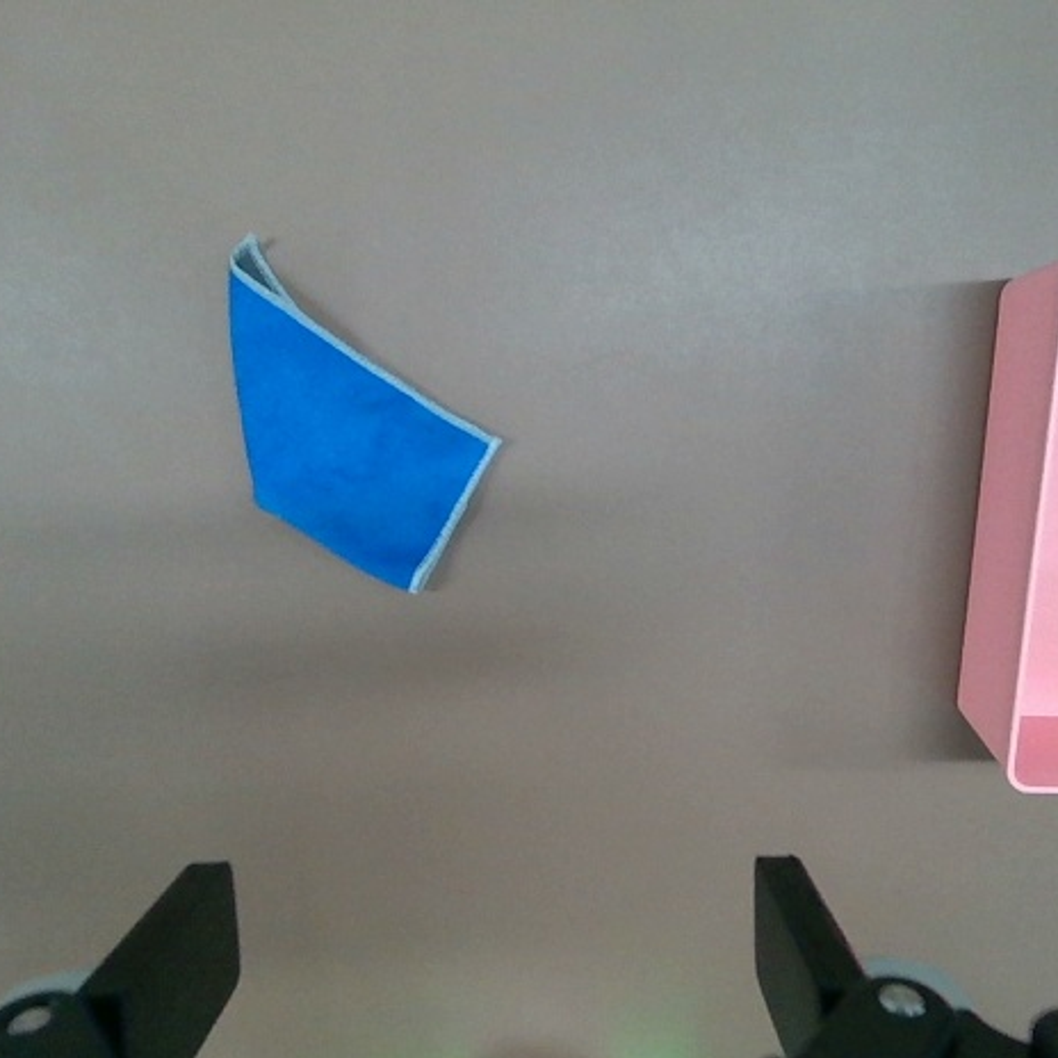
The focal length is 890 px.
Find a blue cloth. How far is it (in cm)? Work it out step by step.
Position in the image: (372, 468)
Edges: (258, 504), (372, 365)
Span in pixels = sqrt((372 - 258)**2 + (504 - 365)**2) = 180 px
True span ~ 12.9 cm
Depth = focal length * true span / span in pixels = 890 * 12.9 / 180 = 63.8 cm
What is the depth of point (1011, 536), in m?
0.54
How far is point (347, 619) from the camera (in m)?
0.64
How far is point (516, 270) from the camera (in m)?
0.58
